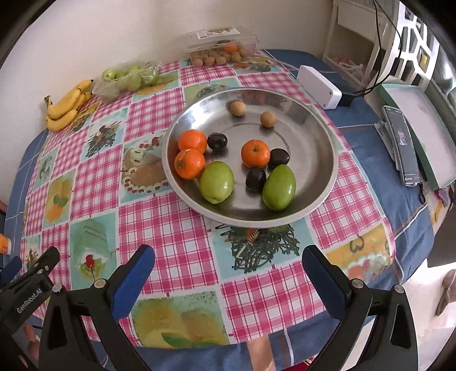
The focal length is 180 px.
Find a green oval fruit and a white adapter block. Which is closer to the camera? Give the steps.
Green oval fruit: pixel (279, 189), depth ≈ 17.8 cm
White adapter block: pixel (314, 83), depth ≈ 26.2 cm
Comparison: 17.8 < 26.2
Closer to the camera: green oval fruit
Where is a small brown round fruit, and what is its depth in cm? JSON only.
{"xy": [238, 108], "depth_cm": 24.8}
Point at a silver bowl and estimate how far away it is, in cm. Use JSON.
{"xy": [298, 131], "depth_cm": 24.0}
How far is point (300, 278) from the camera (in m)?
0.163
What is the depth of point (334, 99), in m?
0.243
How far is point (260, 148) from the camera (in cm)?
19.9
